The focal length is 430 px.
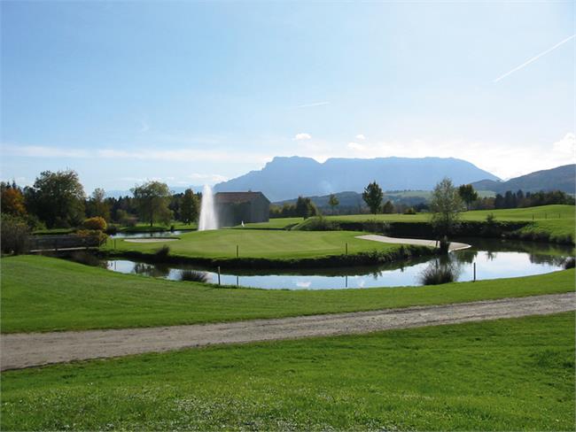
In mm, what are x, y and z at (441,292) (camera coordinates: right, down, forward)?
(6909, 3444, 19312)

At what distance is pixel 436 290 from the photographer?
65.7 feet

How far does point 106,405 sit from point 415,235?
2380 inches

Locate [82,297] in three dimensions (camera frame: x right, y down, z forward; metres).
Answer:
(-8.51, 3.40, 17.83)

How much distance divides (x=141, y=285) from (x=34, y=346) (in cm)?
984

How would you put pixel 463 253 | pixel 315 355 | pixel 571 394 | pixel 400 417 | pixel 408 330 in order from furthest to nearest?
pixel 463 253
pixel 408 330
pixel 315 355
pixel 571 394
pixel 400 417

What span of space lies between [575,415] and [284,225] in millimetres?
71336

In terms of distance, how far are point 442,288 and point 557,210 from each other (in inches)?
2763

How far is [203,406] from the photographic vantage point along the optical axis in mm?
7156

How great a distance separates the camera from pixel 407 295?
1905cm

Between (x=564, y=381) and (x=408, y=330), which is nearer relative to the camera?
(x=564, y=381)

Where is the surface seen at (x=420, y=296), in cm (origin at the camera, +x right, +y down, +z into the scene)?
(576, 348, 1867)

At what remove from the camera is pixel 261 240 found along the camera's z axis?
48.3m

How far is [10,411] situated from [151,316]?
24.9ft

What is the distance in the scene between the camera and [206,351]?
450 inches

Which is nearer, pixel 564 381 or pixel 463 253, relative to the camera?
pixel 564 381

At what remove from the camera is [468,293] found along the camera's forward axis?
61.2 ft

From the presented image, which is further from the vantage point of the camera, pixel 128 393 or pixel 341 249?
pixel 341 249

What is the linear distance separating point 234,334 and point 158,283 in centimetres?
1128

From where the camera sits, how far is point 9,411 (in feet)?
24.1

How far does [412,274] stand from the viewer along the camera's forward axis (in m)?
32.1

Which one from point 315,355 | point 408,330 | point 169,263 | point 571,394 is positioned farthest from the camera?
point 169,263

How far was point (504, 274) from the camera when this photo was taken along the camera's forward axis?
31906 mm
